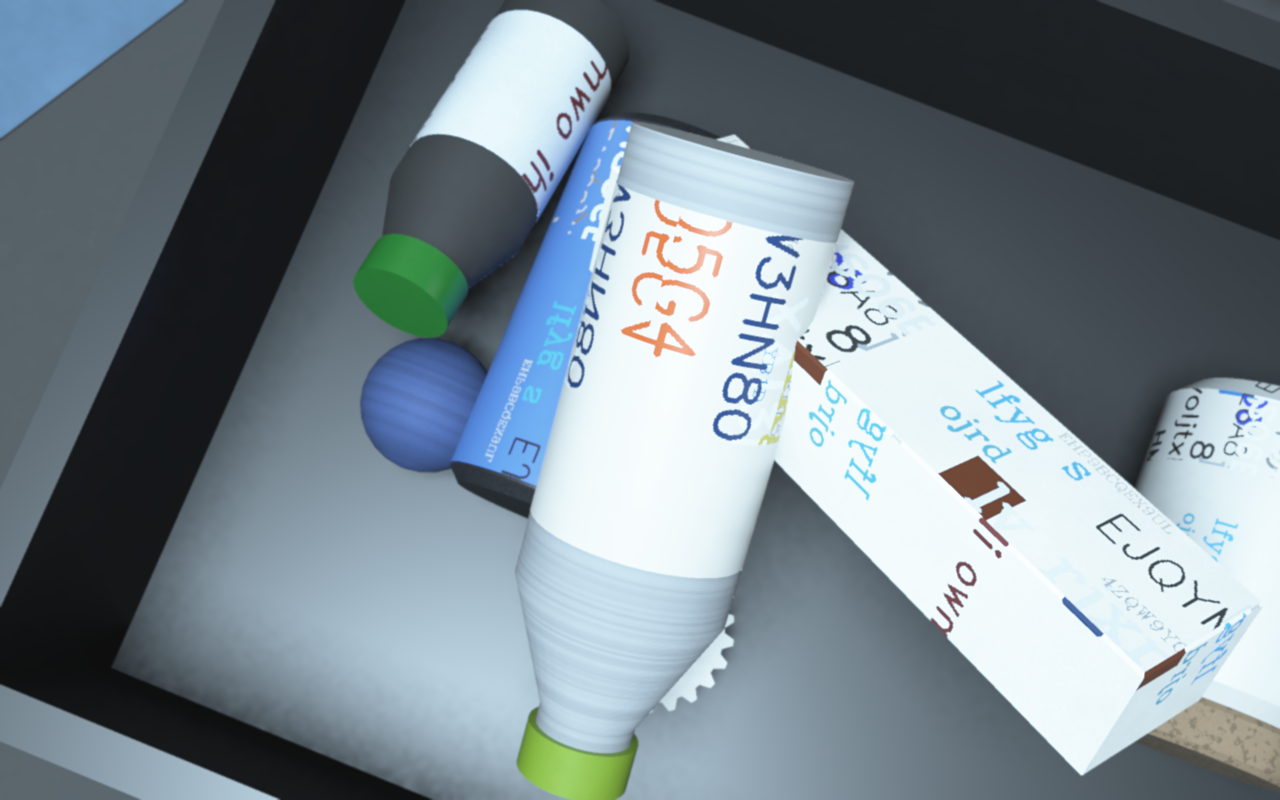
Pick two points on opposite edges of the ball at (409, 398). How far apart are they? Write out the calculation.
True span ≈ 3.4 cm
Opposite edges: (365, 381), (467, 420)
Apparent span = sqrt((467 - 365)^2 + (420 - 381)^2) = 109 px
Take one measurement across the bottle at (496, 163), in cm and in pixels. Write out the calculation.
True span ≈ 4.2 cm
Opposite edges: (426, 121), (550, 196)
Apparent span = sqrt((550 - 426)^2 + (196 - 121)^2) = 145 px
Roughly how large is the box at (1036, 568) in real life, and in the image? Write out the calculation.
True span ≈ 12.2 cm
Opposite edges: (794, 353), (1190, 705)
Apparent span = sqrt((1190 - 794)^2 + (705 - 353)^2) = 530 px
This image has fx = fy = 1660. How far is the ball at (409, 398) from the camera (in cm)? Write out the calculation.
Depth = focal length * true span / apparent span = 1660 * 3.4 / 109 = 51.8 cm
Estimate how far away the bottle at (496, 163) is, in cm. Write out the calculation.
Depth = focal length * true span / apparent span = 1660 * 4.2 / 145 = 48.1 cm
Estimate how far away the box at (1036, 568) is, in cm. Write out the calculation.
Depth = focal length * true span / apparent span = 1660 * 12.2 / 530 = 38.2 cm
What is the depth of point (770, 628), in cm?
53.9
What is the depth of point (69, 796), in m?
0.532
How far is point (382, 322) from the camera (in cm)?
55.3
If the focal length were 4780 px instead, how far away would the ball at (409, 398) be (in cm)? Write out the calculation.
Depth = focal length * true span / apparent span = 4780 * 3.4 / 109 = 149.1 cm
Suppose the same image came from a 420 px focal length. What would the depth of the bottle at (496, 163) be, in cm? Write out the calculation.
Depth = focal length * true span / apparent span = 420 * 4.2 / 145 = 12.2 cm
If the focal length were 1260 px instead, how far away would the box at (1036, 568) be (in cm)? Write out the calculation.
Depth = focal length * true span / apparent span = 1260 * 12.2 / 530 = 29.0 cm
